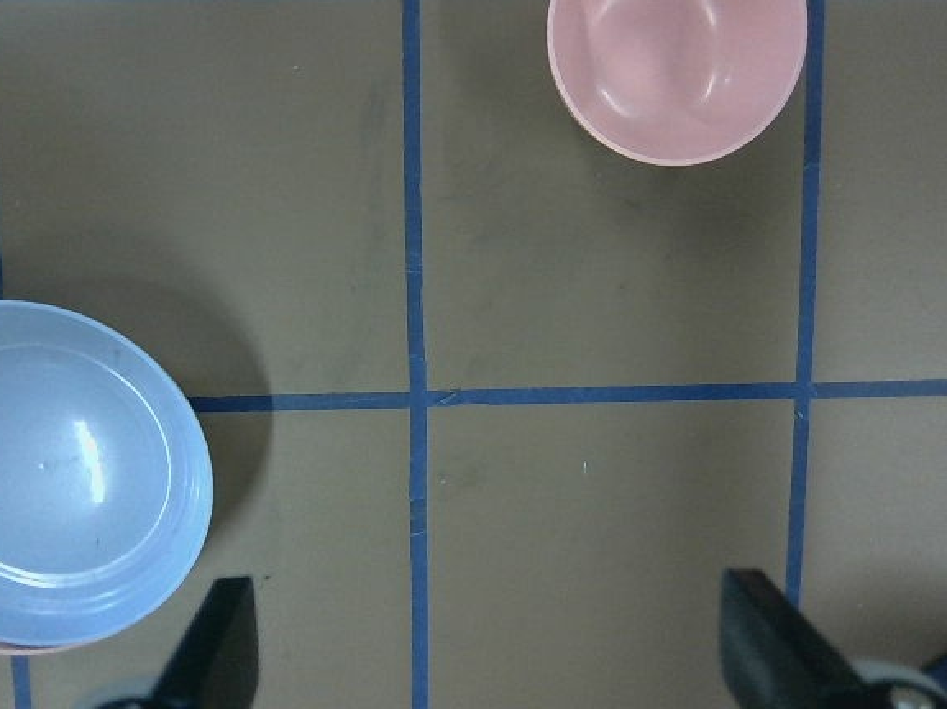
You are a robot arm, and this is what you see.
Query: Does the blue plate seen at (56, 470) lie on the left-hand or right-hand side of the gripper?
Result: Easy: left.
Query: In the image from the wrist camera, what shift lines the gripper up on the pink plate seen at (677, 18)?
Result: Roughly 13.2cm right and 20.3cm up.
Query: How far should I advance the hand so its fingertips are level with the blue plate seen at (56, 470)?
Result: Estimated 29.0cm.
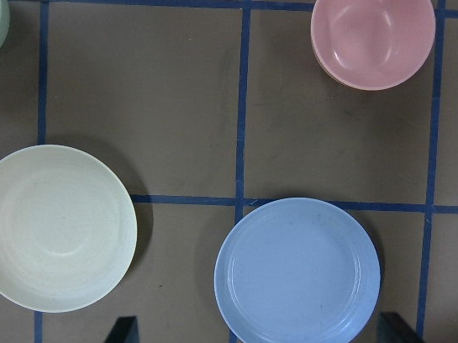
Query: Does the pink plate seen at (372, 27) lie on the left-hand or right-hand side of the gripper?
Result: Easy: right.
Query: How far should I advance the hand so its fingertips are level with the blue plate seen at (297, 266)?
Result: Estimated 32.7cm.
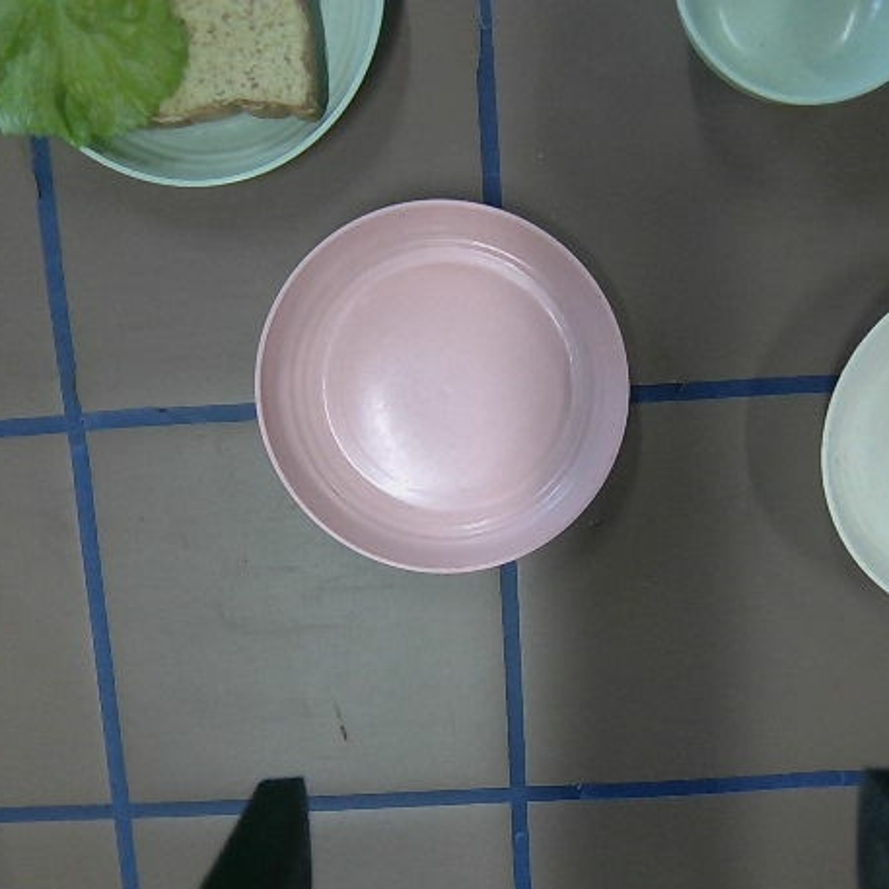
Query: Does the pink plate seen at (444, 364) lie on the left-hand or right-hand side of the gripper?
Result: Easy: left.
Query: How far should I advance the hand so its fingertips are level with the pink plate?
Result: Estimated 35.6cm.
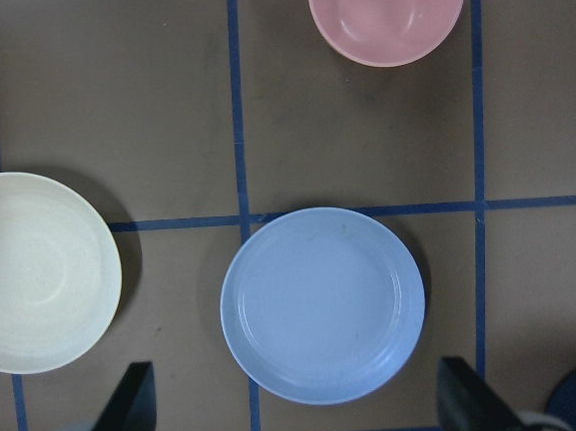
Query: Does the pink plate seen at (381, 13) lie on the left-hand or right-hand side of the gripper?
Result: Easy: right.
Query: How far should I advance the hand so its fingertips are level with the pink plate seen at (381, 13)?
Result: Estimated 31.0cm.
